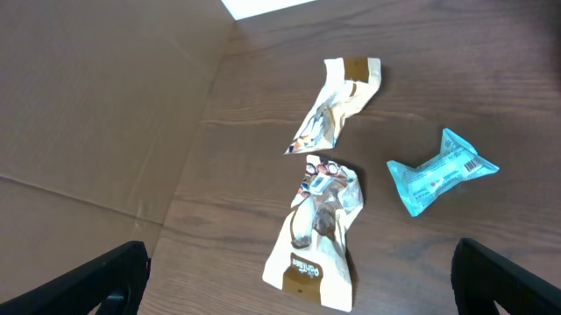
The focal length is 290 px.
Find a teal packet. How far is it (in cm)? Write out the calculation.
Pixel: (457, 166)
Edge pixels: (398, 190), (474, 148)
Apparent size = √((474 - 398)² + (190 - 148)²) = 87 px
Real size ≈ 11.3 cm
Depth = focal length × real size / apparent size = 290 × 11.3 / 87 = 37.7 cm
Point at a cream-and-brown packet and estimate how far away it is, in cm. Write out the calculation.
Pixel: (353, 80)
Edge pixels: (319, 149), (358, 58)
Apparent size = √((358 - 319)² + (149 - 58)²) = 99 px
Real size ≈ 17.7 cm
Depth = focal length × real size / apparent size = 290 × 17.7 / 99 = 51.8 cm
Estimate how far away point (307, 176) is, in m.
0.51
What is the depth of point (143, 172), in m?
0.58
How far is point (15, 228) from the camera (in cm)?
40.7
